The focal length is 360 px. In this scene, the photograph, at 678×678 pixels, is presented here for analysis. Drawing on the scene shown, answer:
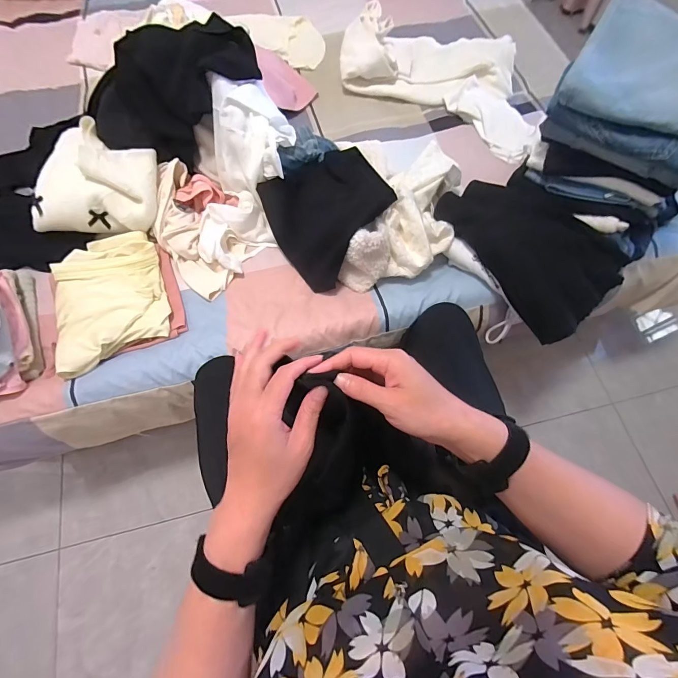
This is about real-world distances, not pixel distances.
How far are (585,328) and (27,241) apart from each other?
1.58m

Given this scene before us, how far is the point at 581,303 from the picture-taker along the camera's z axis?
27.56 inches

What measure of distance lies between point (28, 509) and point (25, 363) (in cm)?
59.6

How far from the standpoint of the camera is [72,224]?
77.1 centimetres

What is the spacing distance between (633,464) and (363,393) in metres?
1.13

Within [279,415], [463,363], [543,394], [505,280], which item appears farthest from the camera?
[543,394]

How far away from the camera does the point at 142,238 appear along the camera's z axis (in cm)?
79.6

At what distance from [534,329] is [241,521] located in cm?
62.8

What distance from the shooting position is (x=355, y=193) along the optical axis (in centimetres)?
70.5

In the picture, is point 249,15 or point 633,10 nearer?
point 633,10

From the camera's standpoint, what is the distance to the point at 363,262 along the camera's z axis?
0.72m

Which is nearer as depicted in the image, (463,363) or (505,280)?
(463,363)

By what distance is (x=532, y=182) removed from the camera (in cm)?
77.8

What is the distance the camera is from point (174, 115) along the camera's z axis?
766mm

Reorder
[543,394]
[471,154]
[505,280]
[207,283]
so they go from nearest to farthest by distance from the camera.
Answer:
[505,280], [207,283], [471,154], [543,394]

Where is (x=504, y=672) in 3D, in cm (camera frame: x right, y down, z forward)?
(10.1, 20.3, 21.6)

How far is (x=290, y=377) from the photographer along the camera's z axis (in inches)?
12.39

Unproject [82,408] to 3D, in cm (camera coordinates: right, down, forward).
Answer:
(-48.3, 13.1, 66.8)

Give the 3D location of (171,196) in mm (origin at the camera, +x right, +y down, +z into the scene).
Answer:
(-376, -319, 795)

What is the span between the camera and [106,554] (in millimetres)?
917

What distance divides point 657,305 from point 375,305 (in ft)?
2.35

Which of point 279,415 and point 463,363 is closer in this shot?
point 279,415

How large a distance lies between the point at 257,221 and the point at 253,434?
2.099 ft
